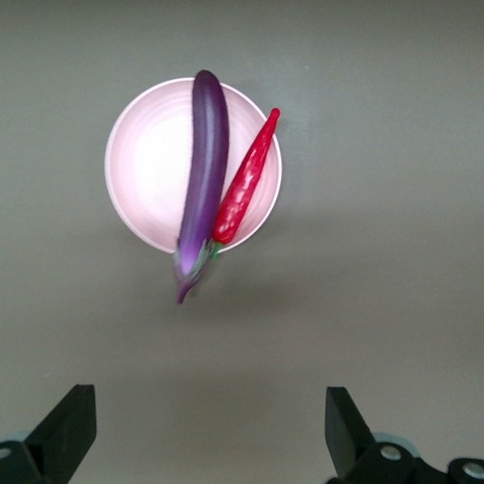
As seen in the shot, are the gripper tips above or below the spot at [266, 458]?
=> above
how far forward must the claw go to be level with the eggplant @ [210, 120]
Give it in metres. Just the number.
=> 0.250
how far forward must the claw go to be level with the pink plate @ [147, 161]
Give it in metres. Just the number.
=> 0.307
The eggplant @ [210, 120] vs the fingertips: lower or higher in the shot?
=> higher
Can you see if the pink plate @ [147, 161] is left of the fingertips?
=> yes
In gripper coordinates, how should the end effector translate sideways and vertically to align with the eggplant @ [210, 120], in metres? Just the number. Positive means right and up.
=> (-0.018, 0.170)
